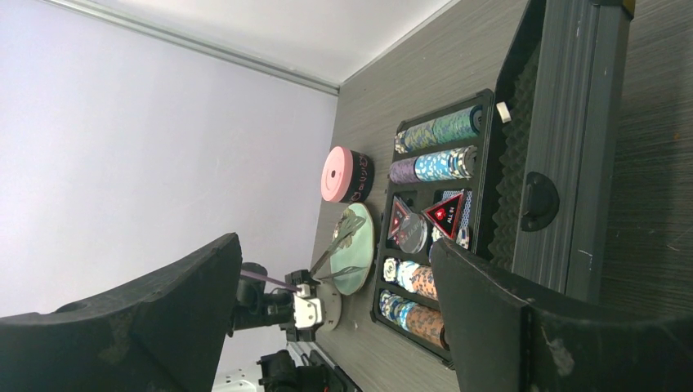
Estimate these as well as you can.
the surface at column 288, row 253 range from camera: 107.5 cm
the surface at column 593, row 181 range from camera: 18.8 cm
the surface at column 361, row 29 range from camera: 77.9 cm
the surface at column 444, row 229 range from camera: 44.6 cm
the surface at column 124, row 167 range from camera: 89.8 cm
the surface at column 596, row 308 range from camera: 7.3 cm
